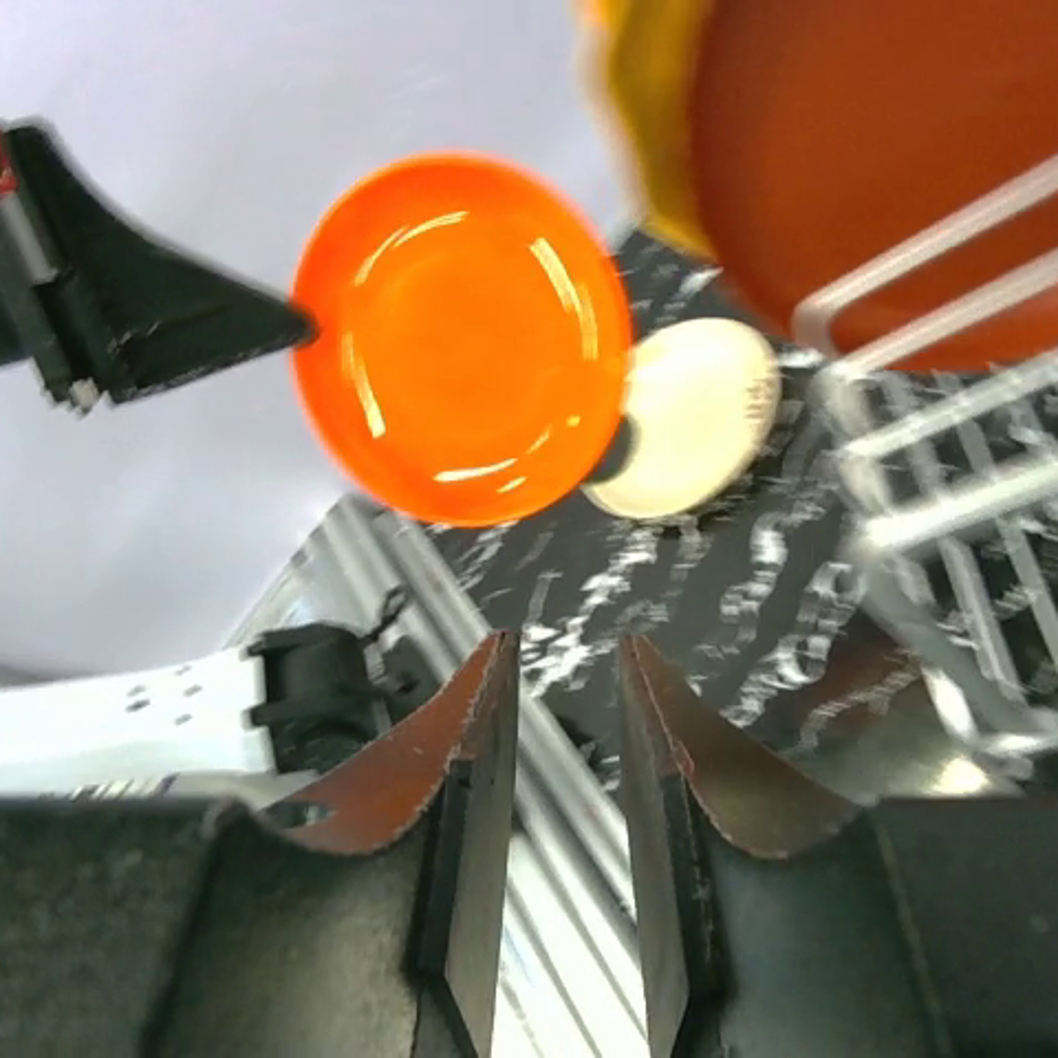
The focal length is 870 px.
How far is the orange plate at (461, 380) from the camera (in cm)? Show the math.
True size ≈ 14.6 cm
Edge pixels: (461, 157), (461, 525)
Size in pixels = 525 - 157 = 368 px
Depth = focal length · true size / size in pixels = 870 · 14.6 / 368 = 34.5 cm
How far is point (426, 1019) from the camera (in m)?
0.073
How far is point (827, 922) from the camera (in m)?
0.046
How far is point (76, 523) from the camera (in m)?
0.720
